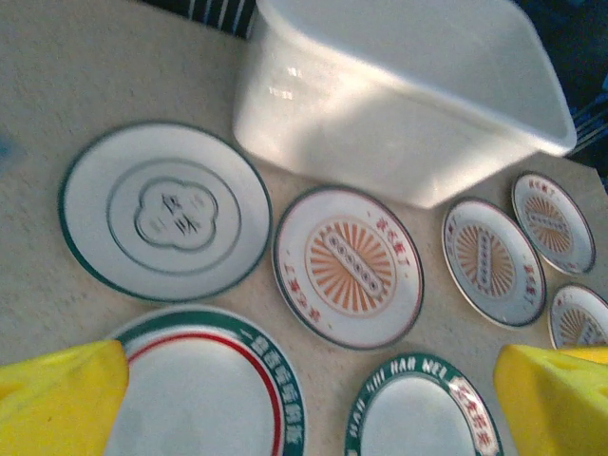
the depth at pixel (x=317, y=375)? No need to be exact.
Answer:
0.34 m
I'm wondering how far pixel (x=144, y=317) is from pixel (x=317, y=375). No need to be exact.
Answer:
0.16 m
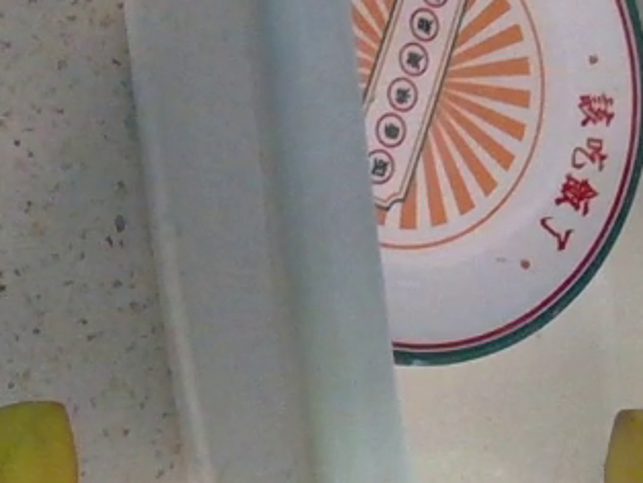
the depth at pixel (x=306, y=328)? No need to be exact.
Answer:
0.10 m
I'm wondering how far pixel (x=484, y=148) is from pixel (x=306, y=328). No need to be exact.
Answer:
0.19 m
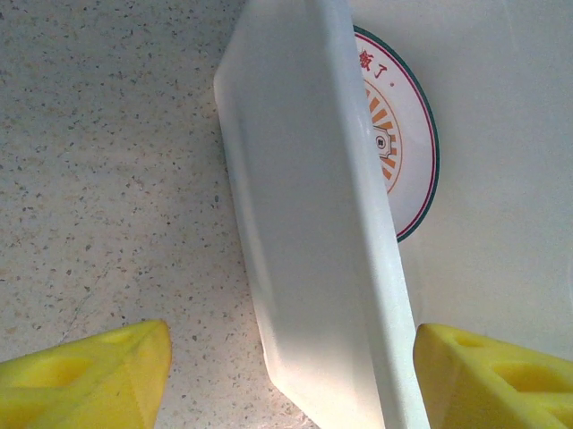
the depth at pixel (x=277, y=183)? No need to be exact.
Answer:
0.18 m
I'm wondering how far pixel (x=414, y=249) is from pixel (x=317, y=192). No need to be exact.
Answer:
0.25 m
